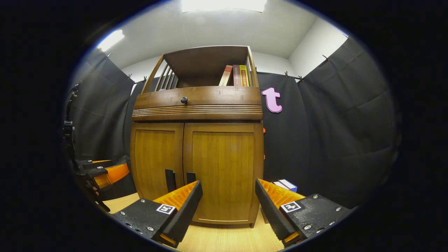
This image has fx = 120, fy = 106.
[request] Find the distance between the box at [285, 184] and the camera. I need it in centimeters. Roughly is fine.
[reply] 44
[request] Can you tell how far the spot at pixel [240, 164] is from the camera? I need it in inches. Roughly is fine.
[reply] 14
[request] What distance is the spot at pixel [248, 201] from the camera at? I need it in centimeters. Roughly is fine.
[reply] 33
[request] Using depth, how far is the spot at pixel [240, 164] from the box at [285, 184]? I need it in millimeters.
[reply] 324
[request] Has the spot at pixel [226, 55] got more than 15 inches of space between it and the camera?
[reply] yep
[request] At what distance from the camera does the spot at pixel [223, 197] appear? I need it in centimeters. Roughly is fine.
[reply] 34
